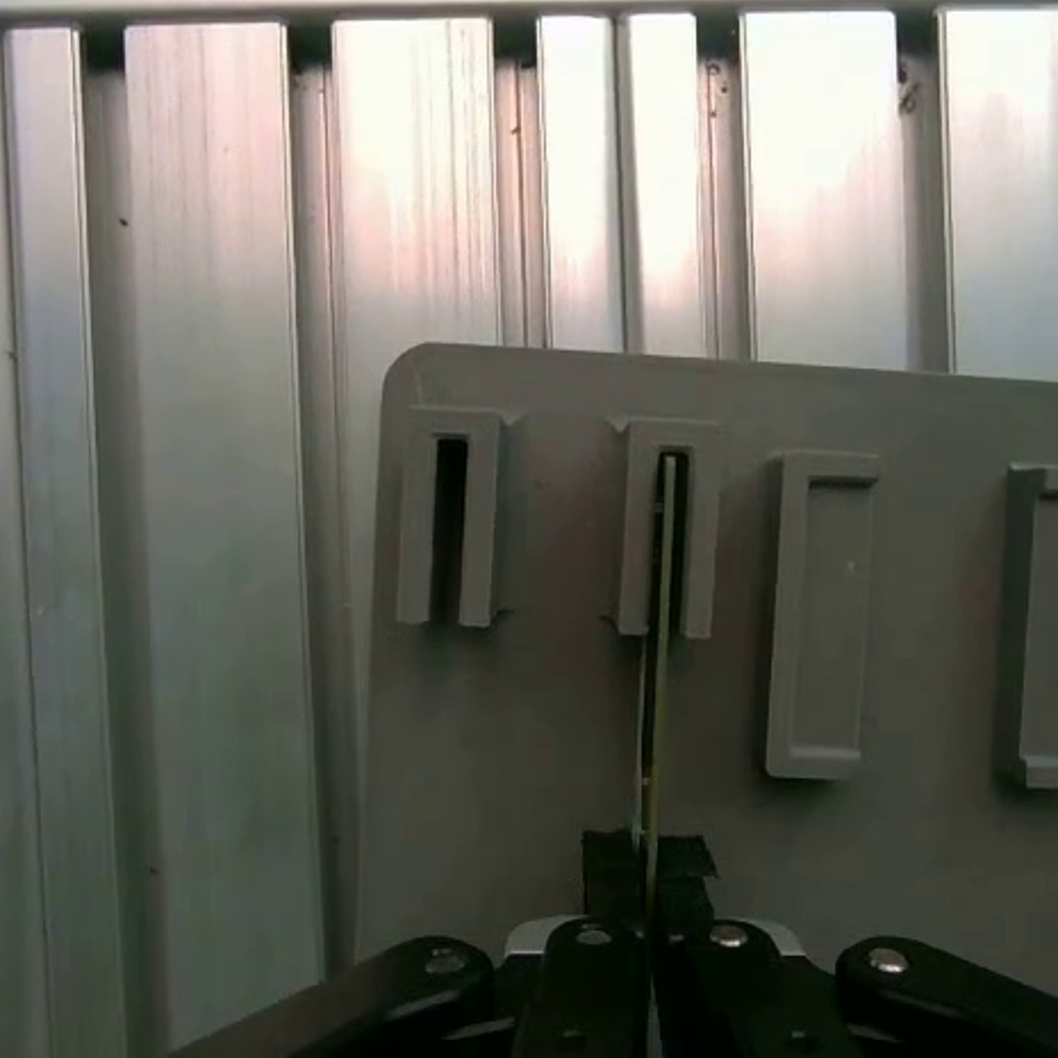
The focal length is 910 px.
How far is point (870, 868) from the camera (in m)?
0.171
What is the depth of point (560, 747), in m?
0.166
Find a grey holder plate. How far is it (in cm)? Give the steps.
Pixel: (979, 722)
Edges: (831, 957), (870, 373)
Size in the image = √((870 − 831)² + (957 − 373)²) = 585 px
True size ≈ 11.1 cm
Depth = focal length × true size / size in the image = 910 × 11.1 / 585 = 17.3 cm
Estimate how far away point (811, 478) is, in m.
0.159
